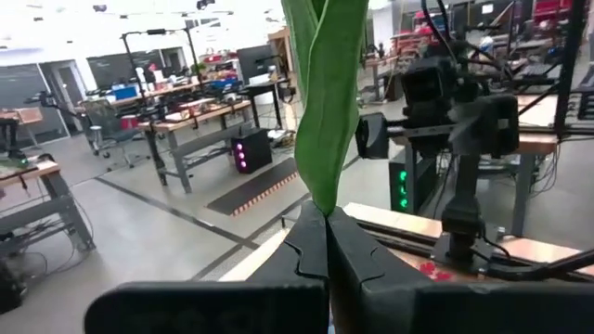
Depth comparison between point (x=276, y=37) and point (x=101, y=189): which is farther? -> point (x=276, y=37)
Estimate how far point (x=537, y=75) lies from point (x=276, y=37) in the physical scene. -> 434 cm
If you measured from the camera, would point (x=517, y=112) or point (x=69, y=308) be closer? -> point (x=517, y=112)
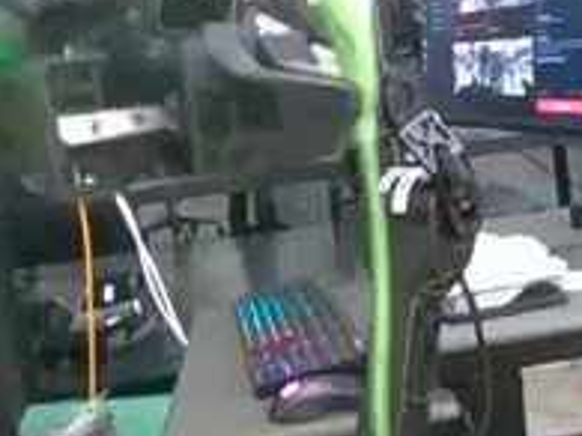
Depth comparison between point (x=404, y=198) and point (x=168, y=10): which is farther? -> point (x=404, y=198)
Estimate how far point (x=293, y=228) lies from point (x=117, y=1) in the physical scene. -> 319 cm
If you measured from the camera, would point (x=293, y=228) or point (x=117, y=1) be closer? -> point (x=117, y=1)
